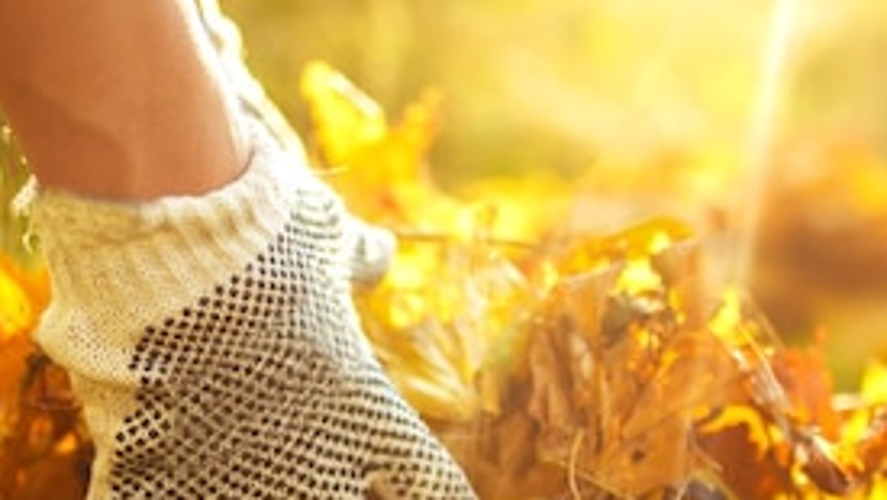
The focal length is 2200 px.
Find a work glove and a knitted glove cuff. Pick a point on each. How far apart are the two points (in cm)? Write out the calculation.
Work glove: at (240, 401), depth ≈ 75.9 cm
Knitted glove cuff: at (149, 256), depth ≈ 73.7 cm
Offset across the image ≈ 5.6 cm
Depth offset = 75.9 − 73.7 = 2.2 cm
Distance = √(offset across the image² + depth offset²) = √(5.6² + 2.2²) = 6.0 cm
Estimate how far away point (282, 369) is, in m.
0.758
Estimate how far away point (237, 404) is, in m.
0.760
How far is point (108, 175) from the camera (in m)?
0.735
